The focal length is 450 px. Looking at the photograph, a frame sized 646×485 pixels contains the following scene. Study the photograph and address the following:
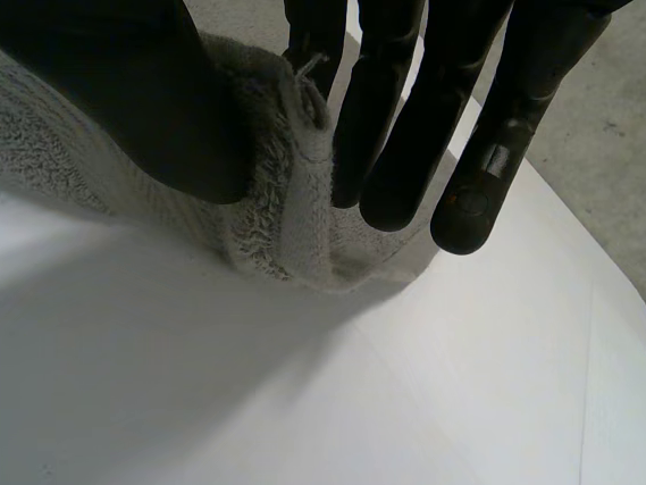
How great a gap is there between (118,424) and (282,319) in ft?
0.254

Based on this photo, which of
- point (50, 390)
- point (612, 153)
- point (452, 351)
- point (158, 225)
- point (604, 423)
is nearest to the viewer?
point (50, 390)

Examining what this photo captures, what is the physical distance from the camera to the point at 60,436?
0.124 meters

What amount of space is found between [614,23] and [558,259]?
1.061 ft

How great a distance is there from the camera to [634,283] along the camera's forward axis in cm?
64.2

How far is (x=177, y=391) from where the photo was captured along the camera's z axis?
150 millimetres

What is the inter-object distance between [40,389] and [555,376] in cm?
32.2

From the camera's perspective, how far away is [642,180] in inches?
23.42

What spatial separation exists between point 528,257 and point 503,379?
0.593 feet

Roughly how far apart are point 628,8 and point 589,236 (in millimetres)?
295

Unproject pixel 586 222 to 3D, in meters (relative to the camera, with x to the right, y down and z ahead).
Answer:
(0.384, -0.030, 0.647)

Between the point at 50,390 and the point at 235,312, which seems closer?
the point at 50,390

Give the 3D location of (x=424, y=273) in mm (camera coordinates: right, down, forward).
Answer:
(65, 20, 286)

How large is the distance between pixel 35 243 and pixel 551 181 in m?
0.668

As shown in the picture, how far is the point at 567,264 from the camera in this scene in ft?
1.590

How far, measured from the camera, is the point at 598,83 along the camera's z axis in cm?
58.2

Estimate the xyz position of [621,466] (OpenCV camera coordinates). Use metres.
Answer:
(0.210, 0.157, 0.311)

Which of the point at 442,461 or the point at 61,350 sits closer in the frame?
the point at 61,350

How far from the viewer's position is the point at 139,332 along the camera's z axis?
0.153 m

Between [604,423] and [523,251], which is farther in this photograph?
[523,251]

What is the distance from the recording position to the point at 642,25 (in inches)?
21.26

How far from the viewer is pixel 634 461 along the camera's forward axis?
1.067ft

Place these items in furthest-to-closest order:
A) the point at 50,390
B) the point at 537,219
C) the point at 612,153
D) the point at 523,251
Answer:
the point at 612,153
the point at 537,219
the point at 523,251
the point at 50,390
